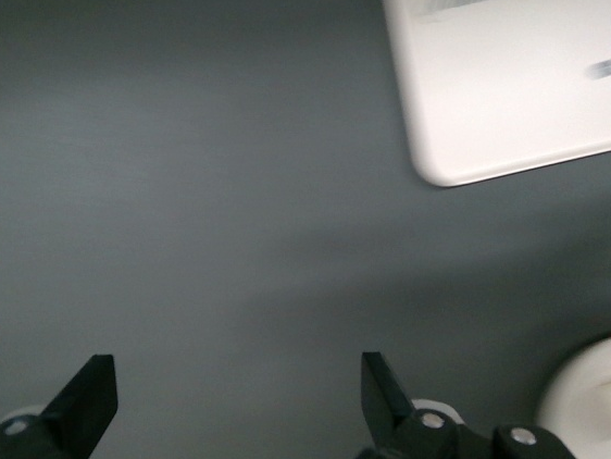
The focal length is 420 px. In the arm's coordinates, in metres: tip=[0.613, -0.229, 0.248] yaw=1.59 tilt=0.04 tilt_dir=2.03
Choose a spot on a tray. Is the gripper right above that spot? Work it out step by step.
Tray: pixel (502, 64)
Going straight down, the gripper lands at: (246, 266)
Offset right in the picture ≈ 0.254 m
Offset up in the picture ≈ 0.194 m
Picture right, in the arm's axes = (cos(yaw), sin(yaw)) = (cos(1.59), sin(1.59)) = (-0.019, 1.000)
Picture up, in the arm's axes = (-sin(yaw), cos(yaw)) = (-1.000, -0.019)
Move = offset right × picture right + offset up × picture up = 0.254 × (-0.019, 1.000) + 0.194 × (-1.000, -0.019) = (-0.199, 0.250) m
Goal = tip + move = (0.613, -0.229) + (-0.199, 0.250) = (0.414, 0.021) m
Distance to move = √((-0.199)² + 0.250²) = 0.320 m
Lined up (within 0.02 m)? 0.320 ≥ 0.02, so no
